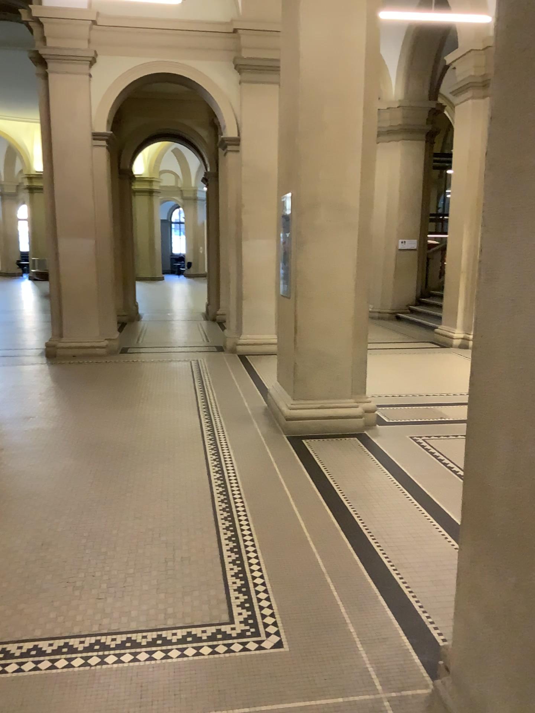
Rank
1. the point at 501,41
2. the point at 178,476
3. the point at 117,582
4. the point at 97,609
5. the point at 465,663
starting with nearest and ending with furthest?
1. the point at 501,41
2. the point at 465,663
3. the point at 97,609
4. the point at 117,582
5. the point at 178,476

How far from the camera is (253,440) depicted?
194 inches

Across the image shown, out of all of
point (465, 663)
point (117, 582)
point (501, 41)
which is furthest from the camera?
point (117, 582)

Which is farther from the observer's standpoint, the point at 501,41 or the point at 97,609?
the point at 97,609

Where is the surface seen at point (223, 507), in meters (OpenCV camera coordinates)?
(-0.27, 0.99, 3.69)

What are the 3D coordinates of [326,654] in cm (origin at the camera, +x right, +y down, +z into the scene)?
(24, 122, 236)

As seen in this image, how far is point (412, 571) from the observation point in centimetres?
297

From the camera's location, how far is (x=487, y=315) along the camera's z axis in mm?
1623

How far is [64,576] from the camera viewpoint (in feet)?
9.47

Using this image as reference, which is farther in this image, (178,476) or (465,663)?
(178,476)

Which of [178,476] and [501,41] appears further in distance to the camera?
[178,476]

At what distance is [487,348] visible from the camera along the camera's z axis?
1627mm

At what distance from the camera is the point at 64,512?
3574 mm

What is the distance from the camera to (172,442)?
4805 millimetres

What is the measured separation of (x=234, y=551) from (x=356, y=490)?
1.14 metres

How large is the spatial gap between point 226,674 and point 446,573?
1244 mm

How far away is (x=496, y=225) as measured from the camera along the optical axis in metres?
1.55

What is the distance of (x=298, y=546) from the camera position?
3.22m

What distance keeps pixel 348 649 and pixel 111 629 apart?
99 cm

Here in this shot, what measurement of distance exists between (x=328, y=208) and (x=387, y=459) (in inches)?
82.4

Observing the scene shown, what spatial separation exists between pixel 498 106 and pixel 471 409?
0.81 m

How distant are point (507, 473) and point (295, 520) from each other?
211 centimetres

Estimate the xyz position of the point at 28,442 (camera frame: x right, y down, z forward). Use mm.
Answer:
(-1915, 757, 4754)
